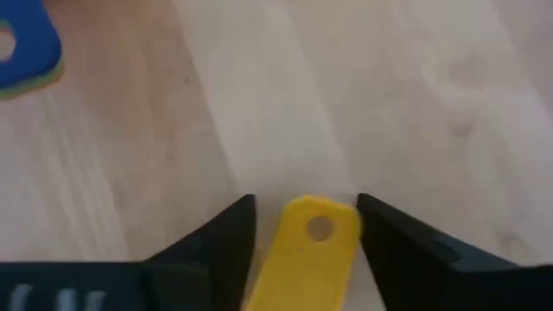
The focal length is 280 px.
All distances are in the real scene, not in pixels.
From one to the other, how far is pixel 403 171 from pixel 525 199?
52 millimetres

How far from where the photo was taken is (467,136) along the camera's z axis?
117 millimetres

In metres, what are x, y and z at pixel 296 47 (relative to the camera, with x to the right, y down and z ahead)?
(0.008, -0.047, 0.120)

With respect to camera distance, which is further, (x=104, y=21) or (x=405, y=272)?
(x=104, y=21)

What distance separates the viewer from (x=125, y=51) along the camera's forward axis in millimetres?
116

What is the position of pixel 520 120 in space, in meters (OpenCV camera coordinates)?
(0.104, -0.016, 0.119)

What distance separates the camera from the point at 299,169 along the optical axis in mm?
112

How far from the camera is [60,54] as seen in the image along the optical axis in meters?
0.07

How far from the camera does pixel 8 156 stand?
0.11 m

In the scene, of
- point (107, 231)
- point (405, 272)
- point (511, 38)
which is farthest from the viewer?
point (511, 38)

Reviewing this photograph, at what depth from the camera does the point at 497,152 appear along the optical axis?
116 mm

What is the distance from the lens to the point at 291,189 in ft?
0.36

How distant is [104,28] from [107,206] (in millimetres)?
75

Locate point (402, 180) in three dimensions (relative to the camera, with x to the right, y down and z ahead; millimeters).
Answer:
(50, 9, 113)

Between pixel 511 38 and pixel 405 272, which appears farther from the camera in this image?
pixel 511 38

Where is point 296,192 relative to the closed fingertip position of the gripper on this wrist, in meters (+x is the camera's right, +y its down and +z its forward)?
(-0.003, -0.005, 0.001)

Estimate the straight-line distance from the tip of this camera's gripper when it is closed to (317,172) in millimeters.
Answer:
14

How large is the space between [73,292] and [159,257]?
0.02 meters

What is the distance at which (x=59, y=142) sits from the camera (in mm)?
109

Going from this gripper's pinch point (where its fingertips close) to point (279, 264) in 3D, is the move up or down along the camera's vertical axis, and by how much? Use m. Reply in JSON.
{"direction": "down", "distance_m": 0.019}

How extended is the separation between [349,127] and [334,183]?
24mm

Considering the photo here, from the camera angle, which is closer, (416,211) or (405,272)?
(405,272)

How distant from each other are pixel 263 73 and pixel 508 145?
107 millimetres

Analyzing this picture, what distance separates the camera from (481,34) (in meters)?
0.12

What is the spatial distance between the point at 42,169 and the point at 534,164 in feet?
0.65

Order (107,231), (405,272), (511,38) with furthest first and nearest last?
1. (511,38)
2. (107,231)
3. (405,272)

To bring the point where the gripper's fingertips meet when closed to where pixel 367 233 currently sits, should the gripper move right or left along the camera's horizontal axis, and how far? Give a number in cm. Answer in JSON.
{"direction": "right", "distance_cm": 2.0}
